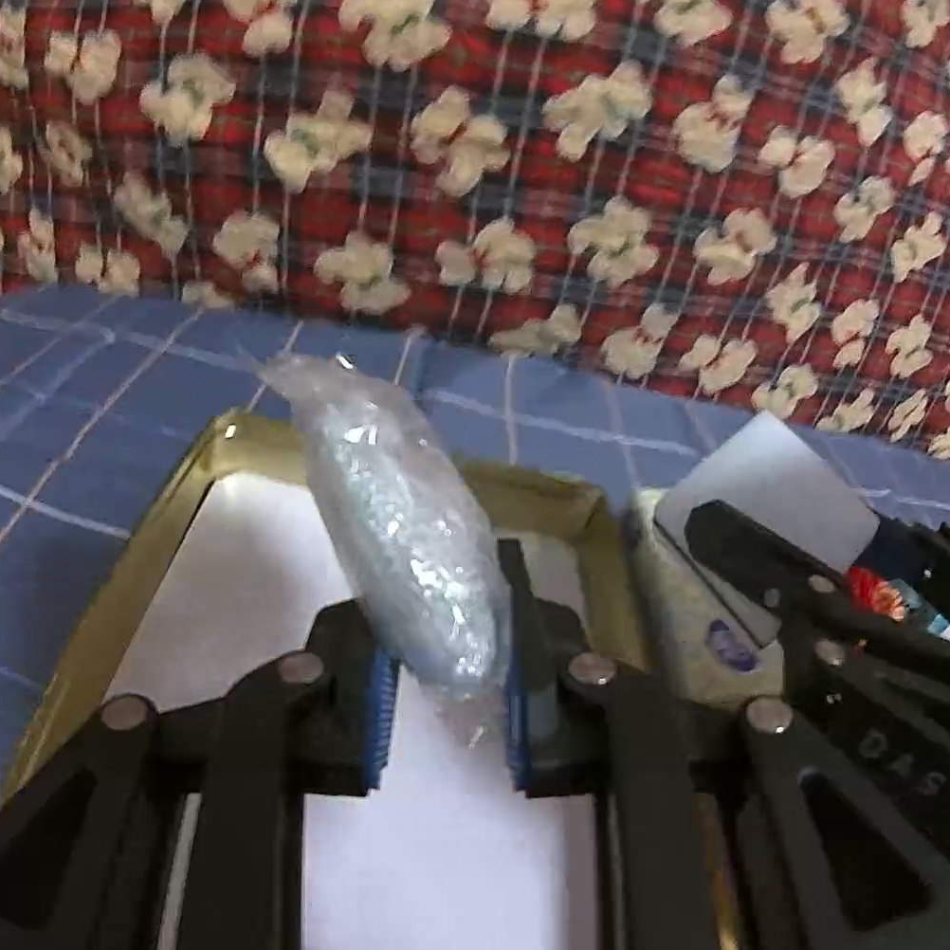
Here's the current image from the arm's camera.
Input: Quick one: depth of the plastic bag @ (413, 539)?
[A] 12.6 cm [B] 5.6 cm [C] 8.4 cm
Output: C
Input: From end to end, how long is the plastic bag @ (413, 539)?
[A] 11.0 cm [B] 6.0 cm
Output: B
